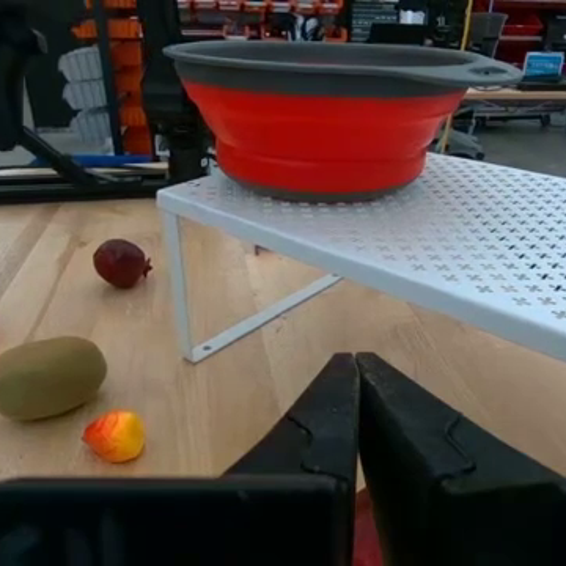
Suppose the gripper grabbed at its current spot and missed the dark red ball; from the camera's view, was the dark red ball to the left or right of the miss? left
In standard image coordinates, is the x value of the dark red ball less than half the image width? yes
